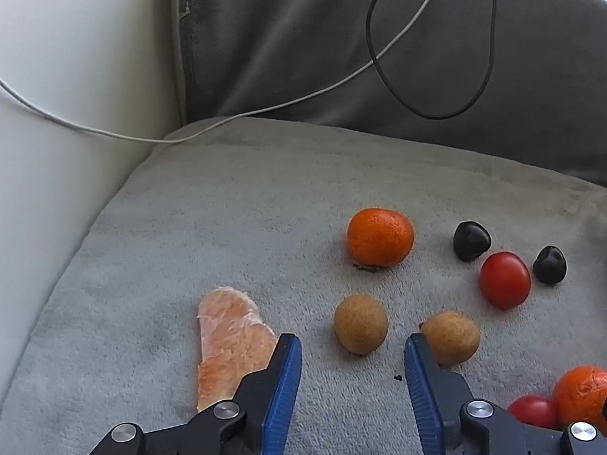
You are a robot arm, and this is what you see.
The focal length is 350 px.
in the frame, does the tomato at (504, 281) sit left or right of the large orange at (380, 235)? right
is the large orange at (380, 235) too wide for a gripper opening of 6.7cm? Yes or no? no
